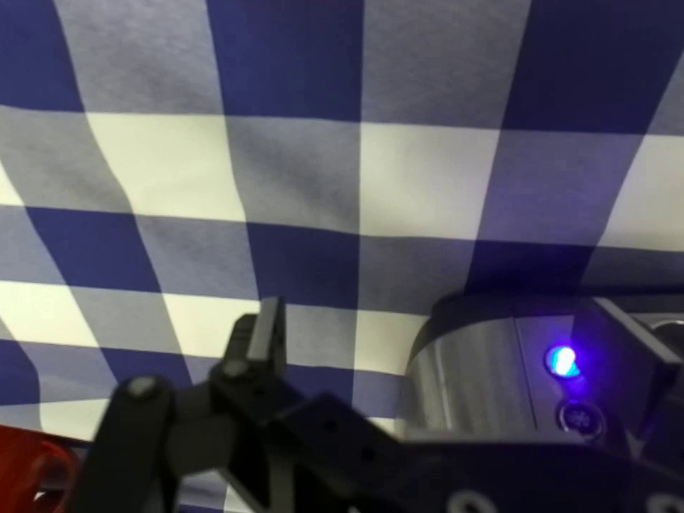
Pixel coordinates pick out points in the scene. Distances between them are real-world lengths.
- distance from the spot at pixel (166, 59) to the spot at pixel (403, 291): 5 inches
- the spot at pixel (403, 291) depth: 9 inches
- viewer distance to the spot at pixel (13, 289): 9 inches
